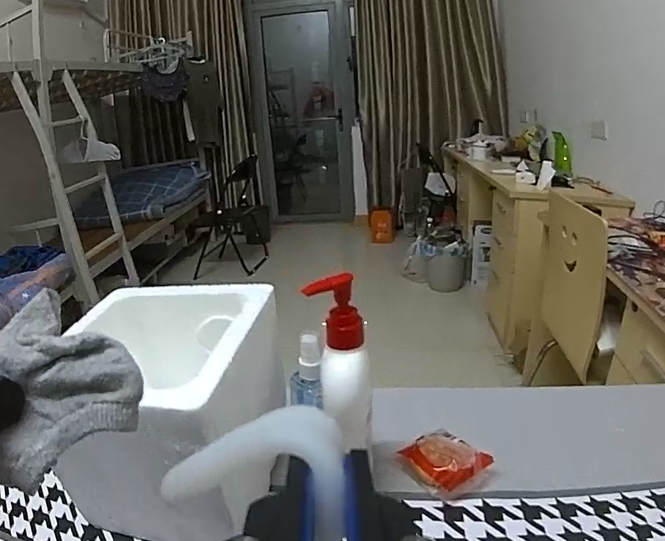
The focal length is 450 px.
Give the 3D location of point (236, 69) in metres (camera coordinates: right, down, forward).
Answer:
(-0.793, -1.732, 3.487)

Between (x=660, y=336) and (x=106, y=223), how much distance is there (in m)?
3.08

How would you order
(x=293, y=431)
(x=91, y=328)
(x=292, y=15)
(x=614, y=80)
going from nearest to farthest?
(x=293, y=431) < (x=91, y=328) < (x=614, y=80) < (x=292, y=15)

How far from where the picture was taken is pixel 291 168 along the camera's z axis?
3.97 m

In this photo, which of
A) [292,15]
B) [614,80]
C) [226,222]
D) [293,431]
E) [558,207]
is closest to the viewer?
[293,431]

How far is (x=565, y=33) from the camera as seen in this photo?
205.1 cm

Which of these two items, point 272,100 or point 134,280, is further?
point 272,100

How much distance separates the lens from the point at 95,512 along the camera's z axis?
0.31 meters

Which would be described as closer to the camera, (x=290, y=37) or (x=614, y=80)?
(x=614, y=80)

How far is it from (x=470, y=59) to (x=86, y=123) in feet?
9.51

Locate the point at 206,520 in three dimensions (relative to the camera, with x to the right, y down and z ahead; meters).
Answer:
(-0.094, 0.181, 0.284)

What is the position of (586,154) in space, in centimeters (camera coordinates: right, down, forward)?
(131.1, -65.7, 203.4)

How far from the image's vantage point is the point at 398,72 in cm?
340.8

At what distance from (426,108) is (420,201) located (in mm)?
853

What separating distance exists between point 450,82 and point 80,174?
3.00 m

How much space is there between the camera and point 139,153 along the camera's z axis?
377.4 centimetres

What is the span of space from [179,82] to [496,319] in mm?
2414

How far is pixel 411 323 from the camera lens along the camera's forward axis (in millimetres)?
2227

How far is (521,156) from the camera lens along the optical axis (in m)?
2.62

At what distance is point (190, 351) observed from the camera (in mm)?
417

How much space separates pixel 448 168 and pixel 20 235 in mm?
2990

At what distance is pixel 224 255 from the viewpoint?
3406mm
